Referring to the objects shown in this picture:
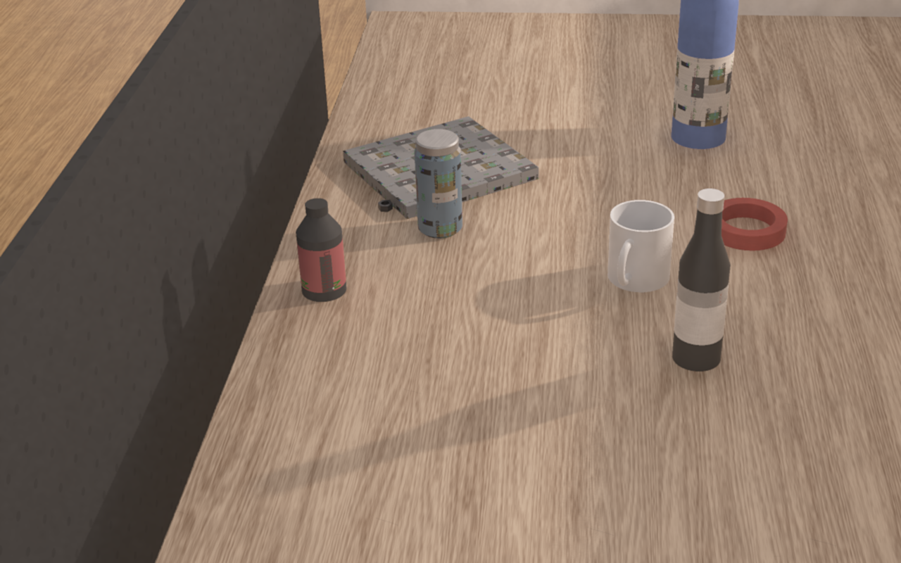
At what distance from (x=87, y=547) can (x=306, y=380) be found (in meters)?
0.325

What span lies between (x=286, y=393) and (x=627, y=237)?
1.609ft

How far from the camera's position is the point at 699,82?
6.784 ft

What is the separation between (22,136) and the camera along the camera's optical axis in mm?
3986

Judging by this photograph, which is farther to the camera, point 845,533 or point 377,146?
point 377,146

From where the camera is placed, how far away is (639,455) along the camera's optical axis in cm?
150.3

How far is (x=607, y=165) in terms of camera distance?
6.854ft

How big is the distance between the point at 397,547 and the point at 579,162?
0.890m

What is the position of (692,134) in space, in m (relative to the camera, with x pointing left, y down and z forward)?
(-0.385, -0.235, 2.118)

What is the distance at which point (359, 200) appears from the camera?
2017mm

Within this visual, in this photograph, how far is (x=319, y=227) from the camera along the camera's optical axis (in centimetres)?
173.4

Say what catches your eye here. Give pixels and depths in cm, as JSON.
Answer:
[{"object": "jar", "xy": [438, 183], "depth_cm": 186.0}]

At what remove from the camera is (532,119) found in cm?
223.6

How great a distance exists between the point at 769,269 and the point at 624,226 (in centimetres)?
20.8

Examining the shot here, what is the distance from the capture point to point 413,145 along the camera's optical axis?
2118 millimetres

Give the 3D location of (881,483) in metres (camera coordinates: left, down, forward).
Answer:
(-0.471, 0.220, 1.454)

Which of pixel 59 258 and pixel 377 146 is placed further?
pixel 377 146

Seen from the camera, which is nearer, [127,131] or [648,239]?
[127,131]
